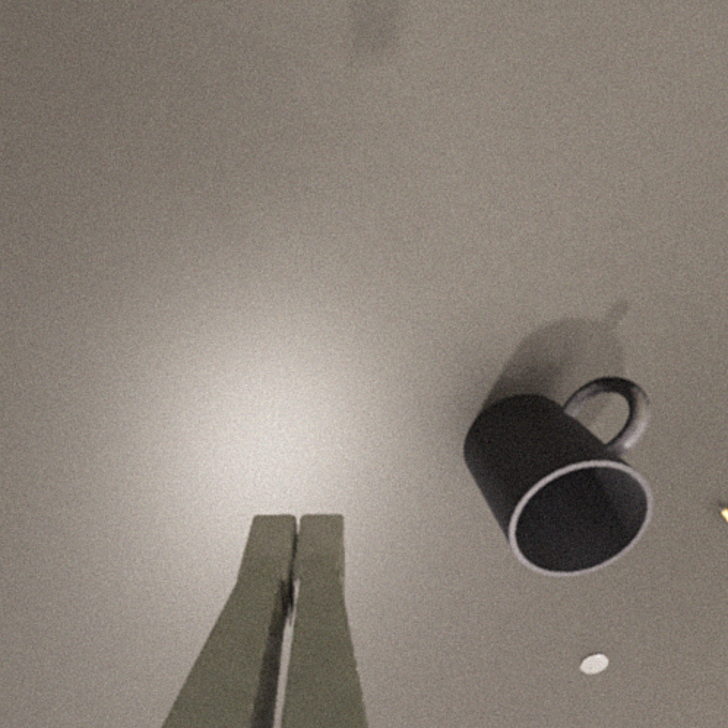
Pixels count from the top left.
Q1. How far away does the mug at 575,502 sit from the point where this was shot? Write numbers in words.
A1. twenty-nine centimetres

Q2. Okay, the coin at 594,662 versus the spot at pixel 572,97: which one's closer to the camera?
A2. the spot at pixel 572,97

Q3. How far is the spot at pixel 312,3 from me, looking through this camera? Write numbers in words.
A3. twenty-one centimetres

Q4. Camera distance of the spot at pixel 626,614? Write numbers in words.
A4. thirty-nine centimetres

